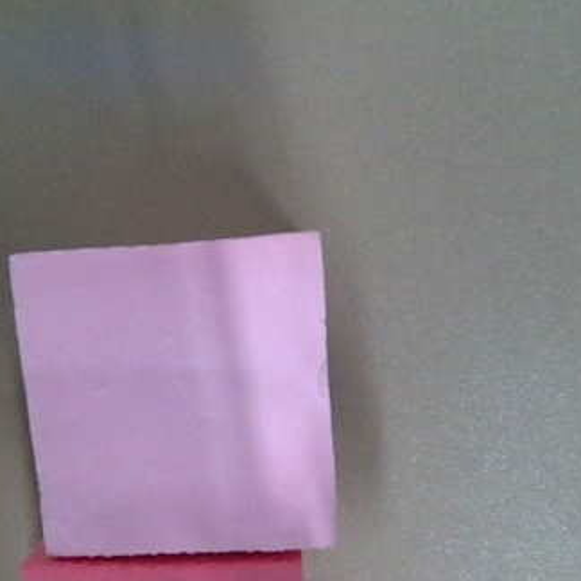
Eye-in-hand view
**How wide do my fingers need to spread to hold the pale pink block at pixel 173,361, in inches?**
Approximately 2.3 inches.

